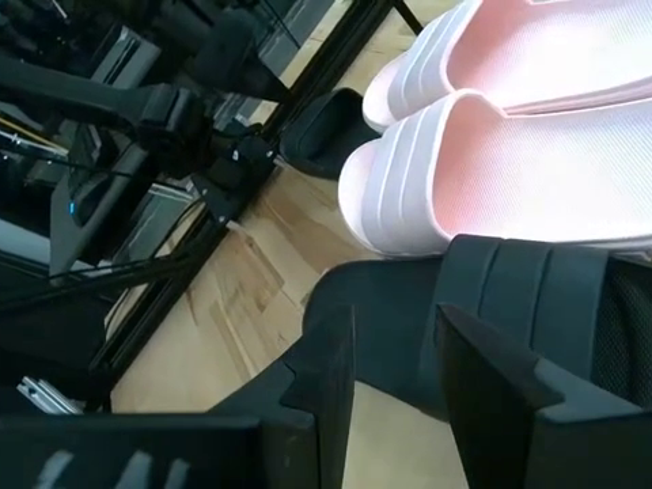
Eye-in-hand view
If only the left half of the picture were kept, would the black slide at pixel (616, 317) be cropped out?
yes
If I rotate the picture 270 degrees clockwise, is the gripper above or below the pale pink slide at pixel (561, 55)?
below
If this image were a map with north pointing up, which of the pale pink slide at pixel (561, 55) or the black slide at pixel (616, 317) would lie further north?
the pale pink slide
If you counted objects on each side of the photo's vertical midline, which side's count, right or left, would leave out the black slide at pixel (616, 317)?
left
